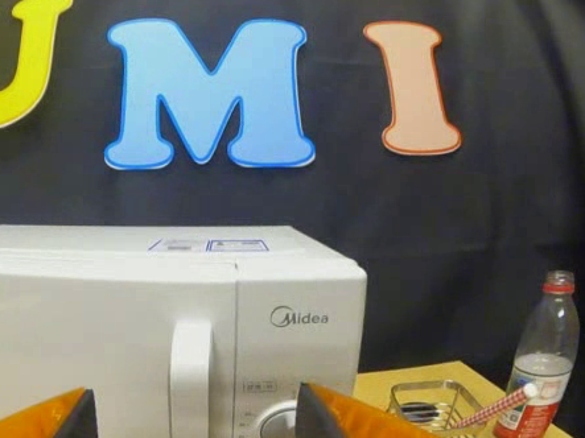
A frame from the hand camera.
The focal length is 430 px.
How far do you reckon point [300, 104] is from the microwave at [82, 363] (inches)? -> About 23.6 in.
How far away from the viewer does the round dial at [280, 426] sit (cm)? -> It's roughly 22.6 cm from the lens.
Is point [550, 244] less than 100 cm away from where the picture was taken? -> Yes.
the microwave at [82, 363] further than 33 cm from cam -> No.
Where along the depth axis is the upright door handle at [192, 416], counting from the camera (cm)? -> Around 20.1 cm.
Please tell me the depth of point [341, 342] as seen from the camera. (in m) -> Roughly 0.229 m from the viewpoint.
